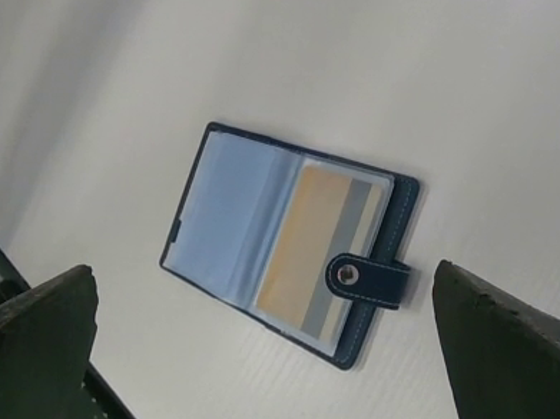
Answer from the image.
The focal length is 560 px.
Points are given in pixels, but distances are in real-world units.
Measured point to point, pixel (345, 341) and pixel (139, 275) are 17.0 cm apart.
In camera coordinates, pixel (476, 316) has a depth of 12.0 cm.
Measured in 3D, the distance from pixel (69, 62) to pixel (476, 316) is 47.2 cm.
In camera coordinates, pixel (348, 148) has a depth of 31.4 cm.
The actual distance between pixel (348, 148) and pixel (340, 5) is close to 9.3 cm.
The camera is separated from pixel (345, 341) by 28.5 cm.
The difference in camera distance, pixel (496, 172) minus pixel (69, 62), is -23.6 cm.
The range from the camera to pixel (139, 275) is 39.1 cm.
